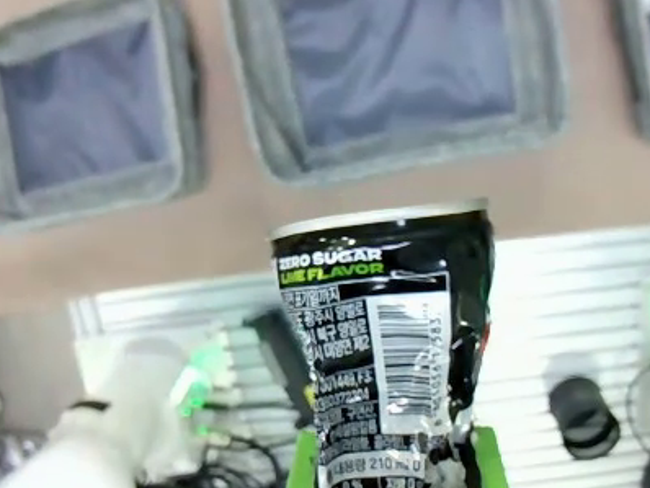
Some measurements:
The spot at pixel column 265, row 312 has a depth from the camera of 0.781m.
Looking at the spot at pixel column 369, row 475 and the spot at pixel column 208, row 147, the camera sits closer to the spot at pixel column 369, row 475.
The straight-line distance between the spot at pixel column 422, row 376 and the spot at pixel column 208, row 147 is 0.540m.
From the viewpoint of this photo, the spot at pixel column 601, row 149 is 0.565m away.
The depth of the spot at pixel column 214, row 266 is 0.655m.
